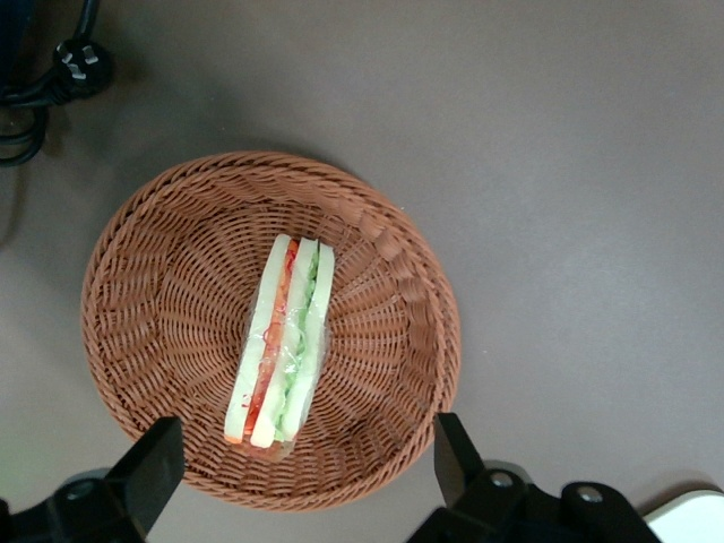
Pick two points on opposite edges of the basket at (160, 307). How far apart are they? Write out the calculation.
Real span ≈ 28.6 cm
Edges: (120, 209), (423, 449)
Apparent span = √((423 − 120)² + (449 − 209)²) = 387 px
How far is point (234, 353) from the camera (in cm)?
38.0
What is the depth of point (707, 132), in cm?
31.9
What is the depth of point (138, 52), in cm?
33.4
